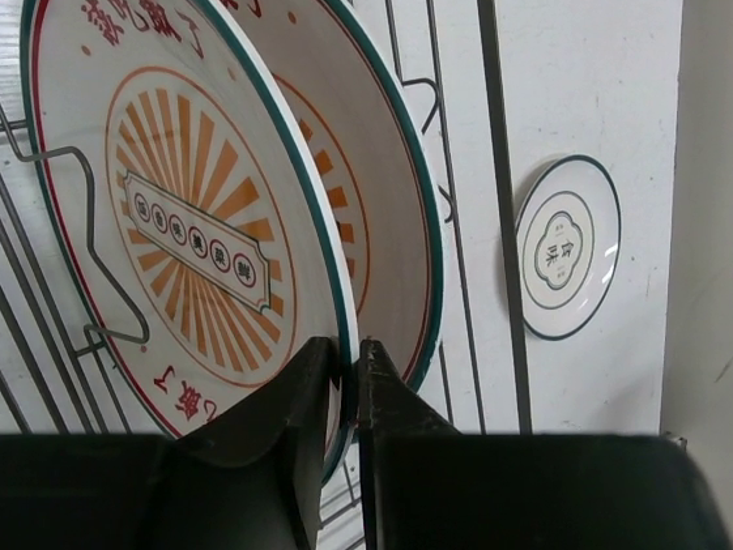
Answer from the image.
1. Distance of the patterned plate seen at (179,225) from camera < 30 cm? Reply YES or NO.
YES.
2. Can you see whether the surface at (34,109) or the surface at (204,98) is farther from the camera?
Probably the surface at (34,109).
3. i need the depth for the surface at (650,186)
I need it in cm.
The depth is 60.7 cm.
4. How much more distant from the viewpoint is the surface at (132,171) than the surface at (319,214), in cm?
7.2 cm, approximately.
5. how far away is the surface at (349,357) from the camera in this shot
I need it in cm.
Its depth is about 13.4 cm.
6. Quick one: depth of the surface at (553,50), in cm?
It's roughly 46.7 cm from the lens.
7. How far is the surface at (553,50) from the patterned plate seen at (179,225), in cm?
Estimated: 40.5 cm.
